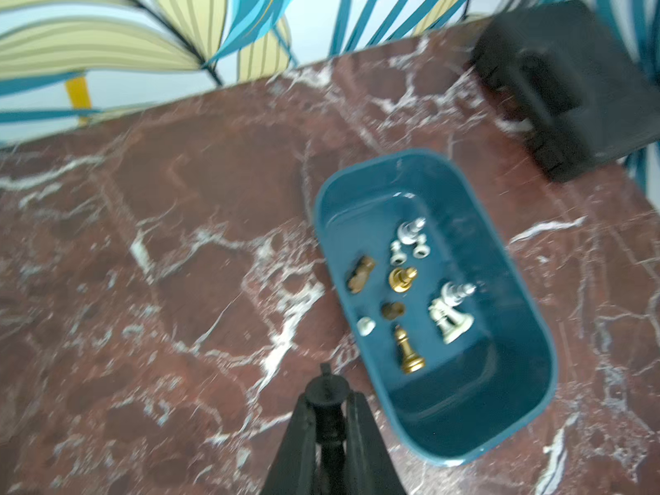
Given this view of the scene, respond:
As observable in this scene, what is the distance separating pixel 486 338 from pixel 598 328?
0.509 feet

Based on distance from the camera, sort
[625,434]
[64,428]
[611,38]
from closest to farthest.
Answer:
[64,428]
[625,434]
[611,38]

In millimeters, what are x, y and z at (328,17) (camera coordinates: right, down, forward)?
(-2, -288, 368)

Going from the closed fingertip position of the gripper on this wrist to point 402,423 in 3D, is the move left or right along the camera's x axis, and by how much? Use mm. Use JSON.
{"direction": "right", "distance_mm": 69}

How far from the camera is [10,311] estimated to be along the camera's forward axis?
24.7 cm

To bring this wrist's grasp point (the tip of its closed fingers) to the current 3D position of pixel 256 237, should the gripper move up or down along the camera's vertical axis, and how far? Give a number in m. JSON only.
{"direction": "up", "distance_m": 0.060}

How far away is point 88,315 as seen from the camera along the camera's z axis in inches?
10.06

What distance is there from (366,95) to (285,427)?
38.4 cm

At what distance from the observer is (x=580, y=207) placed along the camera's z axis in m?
0.38

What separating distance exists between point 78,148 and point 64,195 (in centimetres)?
5.4

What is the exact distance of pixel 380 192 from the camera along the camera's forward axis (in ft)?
1.07

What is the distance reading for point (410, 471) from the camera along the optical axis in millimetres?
261

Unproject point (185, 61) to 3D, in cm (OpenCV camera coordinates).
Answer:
(-17.1, -20.7, 32.7)

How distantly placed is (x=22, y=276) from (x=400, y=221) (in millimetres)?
379

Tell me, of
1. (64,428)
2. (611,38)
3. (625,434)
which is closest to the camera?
(64,428)

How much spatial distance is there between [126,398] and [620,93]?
2.144 feet

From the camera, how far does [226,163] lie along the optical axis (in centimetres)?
32.1

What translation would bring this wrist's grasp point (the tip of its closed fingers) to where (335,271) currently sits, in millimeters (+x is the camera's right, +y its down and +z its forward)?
(5, -31, 139)

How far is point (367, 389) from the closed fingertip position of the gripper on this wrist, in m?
0.20

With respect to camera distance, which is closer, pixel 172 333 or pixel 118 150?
pixel 172 333

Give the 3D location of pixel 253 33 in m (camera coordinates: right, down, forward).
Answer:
(-0.094, -0.246, 0.339)

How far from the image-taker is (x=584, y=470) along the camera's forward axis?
284mm

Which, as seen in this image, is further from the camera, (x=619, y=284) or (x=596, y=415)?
(x=619, y=284)

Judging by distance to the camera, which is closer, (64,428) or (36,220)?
(64,428)

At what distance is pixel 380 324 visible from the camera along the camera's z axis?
291mm

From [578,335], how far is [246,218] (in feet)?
1.33

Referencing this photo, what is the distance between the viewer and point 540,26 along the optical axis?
37.9 centimetres
